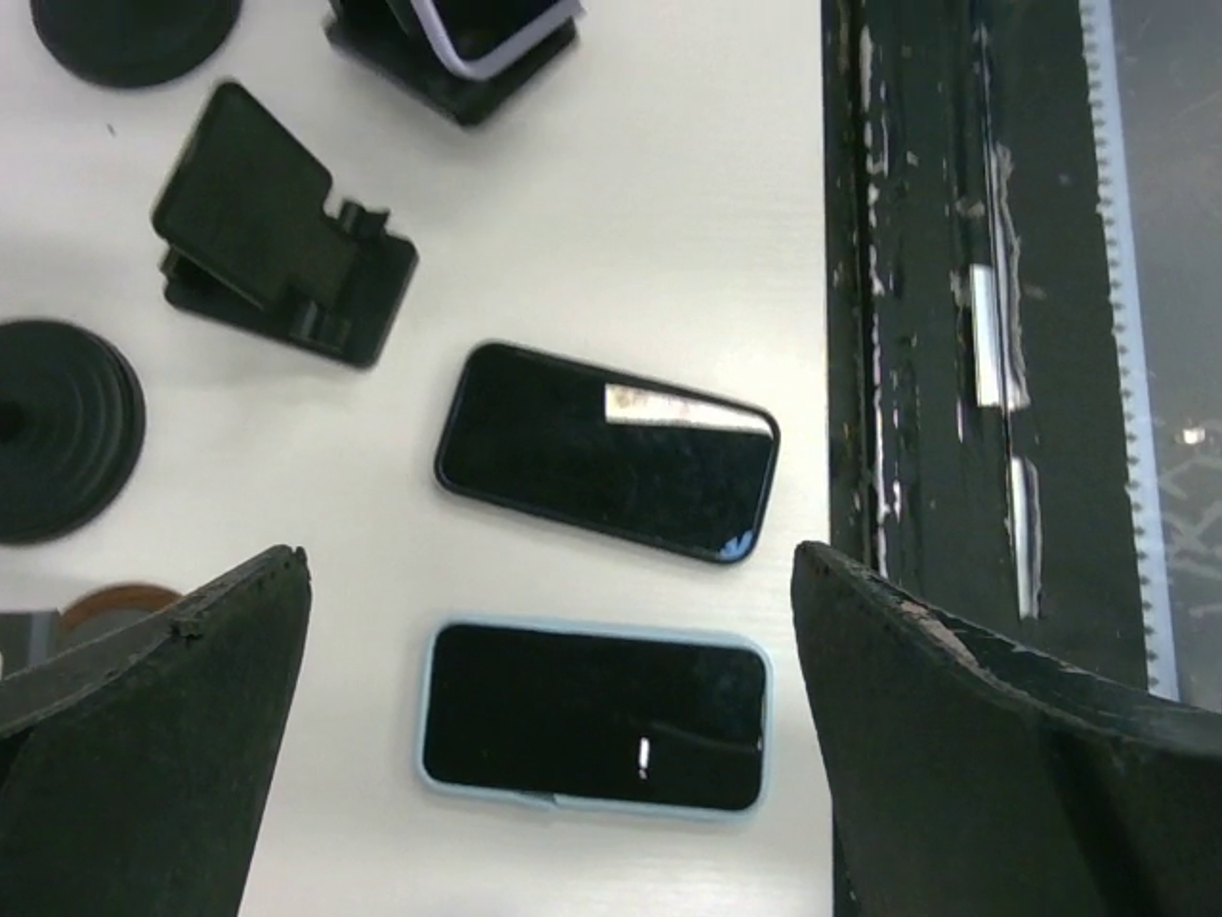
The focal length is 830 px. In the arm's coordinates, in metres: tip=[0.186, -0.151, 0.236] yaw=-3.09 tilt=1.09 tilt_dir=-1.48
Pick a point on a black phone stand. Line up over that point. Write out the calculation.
Black phone stand: pixel (464, 100)
Going straight down, the gripper lands at: (591, 607)
Offset right in the picture ≈ -0.051 m
Offset up in the picture ≈ 0.221 m
Picture right, in the arm's axes = (cos(yaw), sin(yaw)) = (cos(-3.09), sin(-3.09)) = (-0.999, -0.052)
Picture up, in the arm's axes = (-sin(yaw), cos(yaw)) = (0.052, -0.999)
Move = offset right × picture right + offset up × picture up = -0.051 × (-0.999, -0.052) + 0.221 × (0.052, -0.999) = (0.062, -0.218) m
Goal = tip + move = (0.186, -0.151) + (0.062, -0.218) = (0.248, -0.369) m
Length of the move = √(0.062² + (-0.218)²) = 0.227 m
Lined up already (within 0.02 m)? 0.227 ≥ 0.02, so no
